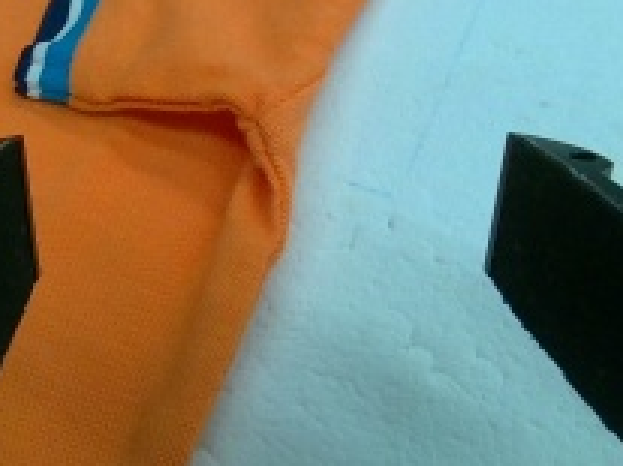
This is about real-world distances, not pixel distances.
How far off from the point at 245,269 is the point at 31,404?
51 mm

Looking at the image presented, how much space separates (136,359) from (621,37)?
6.22 inches

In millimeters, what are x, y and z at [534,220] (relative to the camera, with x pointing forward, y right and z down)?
(104, 33, -2)

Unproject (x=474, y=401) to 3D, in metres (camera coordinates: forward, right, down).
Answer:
(0.131, 0.030, 0.032)

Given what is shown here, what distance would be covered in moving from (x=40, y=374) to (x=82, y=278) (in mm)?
23

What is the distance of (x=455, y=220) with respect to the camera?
0.15 metres

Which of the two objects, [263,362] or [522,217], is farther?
[263,362]

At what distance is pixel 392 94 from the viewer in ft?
0.58

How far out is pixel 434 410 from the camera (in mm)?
129

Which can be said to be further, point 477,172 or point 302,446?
point 477,172

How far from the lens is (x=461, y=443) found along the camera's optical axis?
0.414 ft

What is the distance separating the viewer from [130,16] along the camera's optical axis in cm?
17.8

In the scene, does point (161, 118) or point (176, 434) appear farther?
point (161, 118)

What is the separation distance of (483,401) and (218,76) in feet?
0.30

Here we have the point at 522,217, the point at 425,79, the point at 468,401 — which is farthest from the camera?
the point at 425,79

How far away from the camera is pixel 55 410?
0.405 feet

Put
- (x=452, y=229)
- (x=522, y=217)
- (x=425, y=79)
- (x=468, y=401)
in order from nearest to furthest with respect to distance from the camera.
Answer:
(x=522, y=217) → (x=468, y=401) → (x=452, y=229) → (x=425, y=79)

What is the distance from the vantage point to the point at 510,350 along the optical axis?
0.14m

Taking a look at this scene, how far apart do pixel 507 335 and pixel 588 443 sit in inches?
0.92

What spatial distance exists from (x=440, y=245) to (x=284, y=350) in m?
0.04

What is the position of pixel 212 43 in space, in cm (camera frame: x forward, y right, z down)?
(16.8, -2.6, -5.0)

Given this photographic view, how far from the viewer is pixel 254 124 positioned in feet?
0.49

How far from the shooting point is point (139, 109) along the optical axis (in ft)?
0.55
